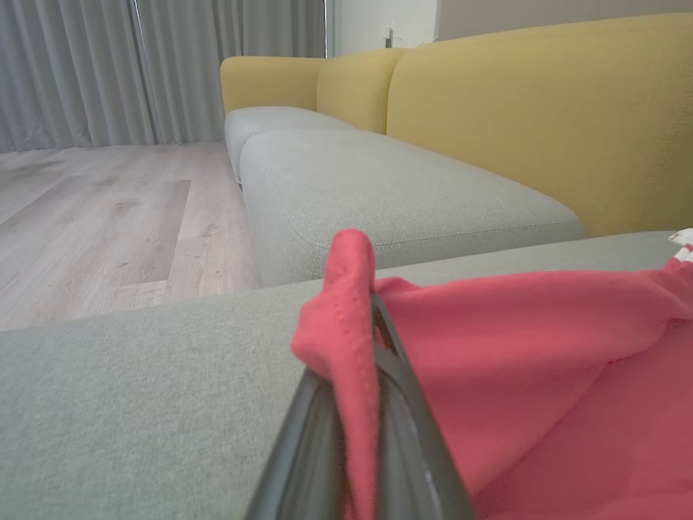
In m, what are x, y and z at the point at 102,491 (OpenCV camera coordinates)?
(-0.106, 0.100, 0.146)

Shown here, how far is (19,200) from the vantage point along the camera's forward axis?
171.5cm

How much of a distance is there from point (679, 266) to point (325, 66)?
2460mm

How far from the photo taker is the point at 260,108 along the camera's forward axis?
7.179 feet

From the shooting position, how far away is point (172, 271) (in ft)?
3.619

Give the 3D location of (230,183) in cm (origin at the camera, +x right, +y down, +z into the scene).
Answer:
(-64.6, -42.4, 201.3)

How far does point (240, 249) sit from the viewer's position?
1244mm

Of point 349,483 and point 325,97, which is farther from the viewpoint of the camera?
point 325,97

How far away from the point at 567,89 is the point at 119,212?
1696 millimetres

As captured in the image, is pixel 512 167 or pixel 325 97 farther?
pixel 325 97

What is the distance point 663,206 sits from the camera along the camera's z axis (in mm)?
592

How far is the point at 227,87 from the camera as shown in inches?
96.31

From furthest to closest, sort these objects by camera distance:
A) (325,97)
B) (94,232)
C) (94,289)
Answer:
1. (325,97)
2. (94,232)
3. (94,289)

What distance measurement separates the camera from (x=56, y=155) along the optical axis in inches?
106.51

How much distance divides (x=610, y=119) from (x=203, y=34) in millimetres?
3275

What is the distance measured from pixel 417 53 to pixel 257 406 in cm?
141.6

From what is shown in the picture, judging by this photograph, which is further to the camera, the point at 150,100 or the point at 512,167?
the point at 150,100

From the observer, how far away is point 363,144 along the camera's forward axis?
1017mm

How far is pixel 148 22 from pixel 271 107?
1.599m

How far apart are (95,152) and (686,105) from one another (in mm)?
3423

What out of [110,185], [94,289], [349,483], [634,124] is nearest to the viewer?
[349,483]

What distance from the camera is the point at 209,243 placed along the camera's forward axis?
1286 millimetres

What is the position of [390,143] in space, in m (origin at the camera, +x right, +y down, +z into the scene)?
(0.137, -0.358, 1.101)
